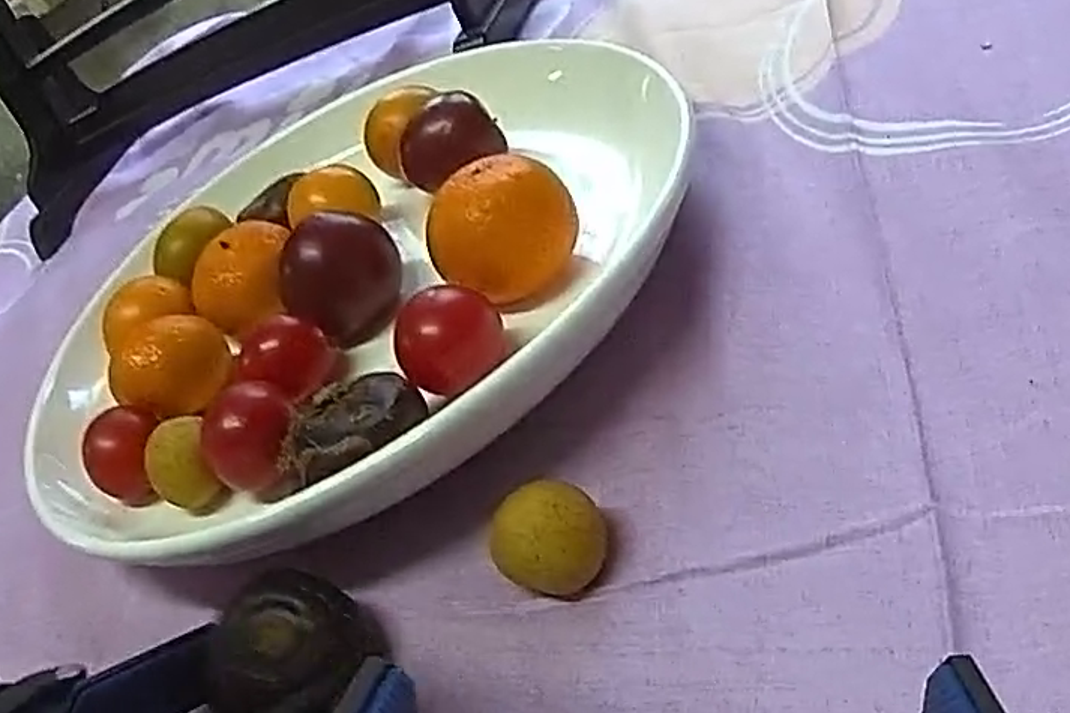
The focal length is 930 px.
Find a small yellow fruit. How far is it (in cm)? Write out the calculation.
Location: (547, 541)
Opposite edges: (493, 518), (606, 556)
Size in pixels = sqrt((606 - 493)**2 + (556 - 518)**2) = 119 px
Physical size ~ 2.6 cm
Distance = focal length * physical size / size in pixels = 930 * 2.6 / 119 = 20.3 cm
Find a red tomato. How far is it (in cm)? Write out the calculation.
Location: (446, 330)
Opposite edges: (400, 365), (495, 308)
Size in pixels = sqrt((495 - 400)**2 + (365 - 308)**2) = 111 px
Physical size ~ 2.9 cm
Distance = focal length * physical size / size in pixels = 930 * 2.9 / 111 = 24.3 cm
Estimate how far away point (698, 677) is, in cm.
18.0
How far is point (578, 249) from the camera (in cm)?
27.8
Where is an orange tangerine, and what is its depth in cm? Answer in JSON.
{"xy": [504, 215], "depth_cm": 25.0}
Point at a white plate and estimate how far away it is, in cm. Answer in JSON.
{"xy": [596, 114], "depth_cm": 31.6}
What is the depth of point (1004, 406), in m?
0.197
